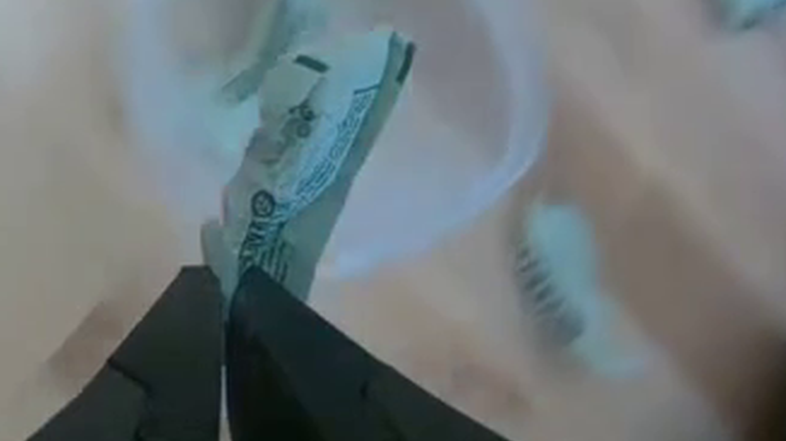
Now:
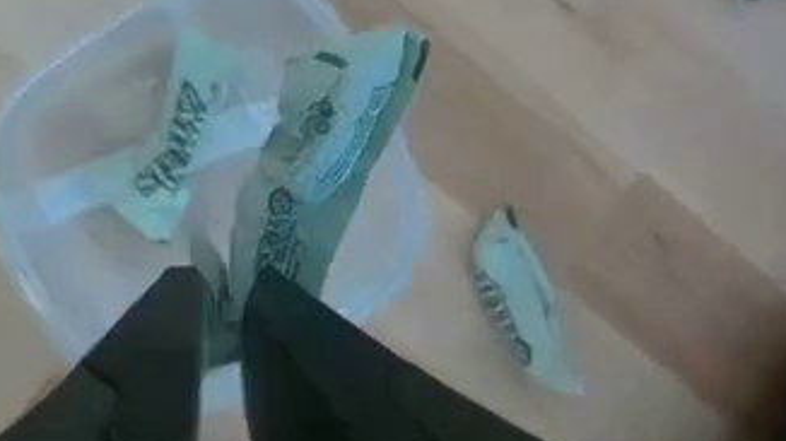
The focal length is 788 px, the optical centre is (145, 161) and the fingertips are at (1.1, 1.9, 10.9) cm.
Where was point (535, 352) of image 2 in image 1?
[583, 326]
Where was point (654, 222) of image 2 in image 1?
[671, 221]
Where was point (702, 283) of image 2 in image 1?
[709, 287]
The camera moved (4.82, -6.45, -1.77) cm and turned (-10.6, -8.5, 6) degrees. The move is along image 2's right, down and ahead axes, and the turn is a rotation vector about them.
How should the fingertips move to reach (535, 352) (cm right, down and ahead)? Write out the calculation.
In image 1: (583, 326)
Lens distortion: small
Corrected for the turn = (583, 326) rotated by (10.6, 8.5, -6) degrees = (750, 130)
Parallax in y = 130 - 352 = -222 px
Pixels from centre = 130 - 161 = -31 px
Depth = (focal length * move down - pixels from centre * move ahead) / parallax = (788 * (-6.45) - (-31) * (-1.77)) / (-222) = (-5082.6 - 54.87) / (-222) = -5137.47 / (-222) = 23.1 cm
Right of the camera = (x - centre x) * depth / focal length = (535 - 145) * 23.1 / 788 = 11.4 cm
Down from the camera = (y - centre y) * depth / focal length = (352 - 161) * 23.1 / 788 = 5.6 cm
From the fingertips = (right, down, depth) - fingertips = (11.4, 5.6, 23.1) - (1.1, 1.9, 10.9) = (10.3, 3.7, 12.2) cm
Between the fingers? no
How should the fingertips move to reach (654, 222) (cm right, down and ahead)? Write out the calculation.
In image 1: (671, 221)
Lens distortion: small
Corrected for the turn = (671, 221) rotated by (10.6, 8.5, -6) degrees = (863, 3)
Parallax in y = 3 - 222 = -219 px
Pixels from centre = 3 - 161 = -158 px
Depth = (focal length * move down - pixels from centre * move ahead) / parallax = (788 * (-6.45) - (-158) * (-1.77)) / (-219) = (-5082.6 - 279.66) / (-219) = -5362.26 / (-219) = 24.5 cm
Right of the camera: about 16.0 cm
Down from the camera: about 1.9 cm
From the fingertips = (right, down, depth) - fingertips = (16.0, 1.9, 24.5) - (1.1, 1.9, 10.9) = (14.9, 0.0, 13.6) cm
Between the fingers? no
